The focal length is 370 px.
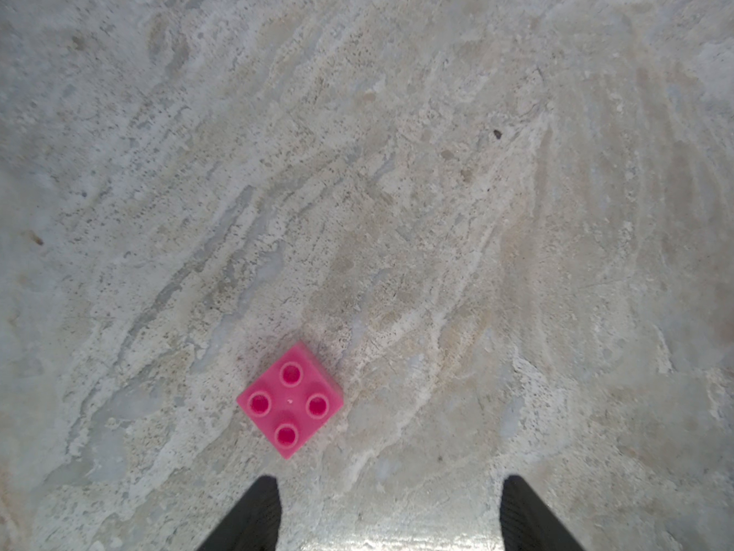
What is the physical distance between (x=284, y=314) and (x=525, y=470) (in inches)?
5.39

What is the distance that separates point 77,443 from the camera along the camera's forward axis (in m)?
0.17

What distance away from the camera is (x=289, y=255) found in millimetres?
176

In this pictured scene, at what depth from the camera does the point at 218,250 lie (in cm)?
17.4

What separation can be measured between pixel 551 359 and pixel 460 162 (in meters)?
0.10

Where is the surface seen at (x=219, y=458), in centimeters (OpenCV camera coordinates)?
(-6.6, 7.7, 17.0)

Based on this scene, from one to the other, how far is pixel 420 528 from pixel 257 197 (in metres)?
0.17

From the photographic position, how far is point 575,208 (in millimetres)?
184

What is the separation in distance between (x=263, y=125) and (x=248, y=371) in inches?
4.20

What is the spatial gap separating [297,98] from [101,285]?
0.387 ft

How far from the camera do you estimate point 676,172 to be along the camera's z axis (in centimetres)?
18.7

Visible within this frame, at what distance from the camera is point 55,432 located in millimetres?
168

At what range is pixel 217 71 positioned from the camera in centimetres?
17.8

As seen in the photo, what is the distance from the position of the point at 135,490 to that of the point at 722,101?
0.34 m

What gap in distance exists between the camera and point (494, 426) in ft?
0.58

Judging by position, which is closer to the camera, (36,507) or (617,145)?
(36,507)

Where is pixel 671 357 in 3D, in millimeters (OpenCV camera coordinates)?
(159, 40, 182)

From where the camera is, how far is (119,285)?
0.17 metres

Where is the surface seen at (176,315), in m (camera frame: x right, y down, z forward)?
(-0.085, 0.017, 0.172)
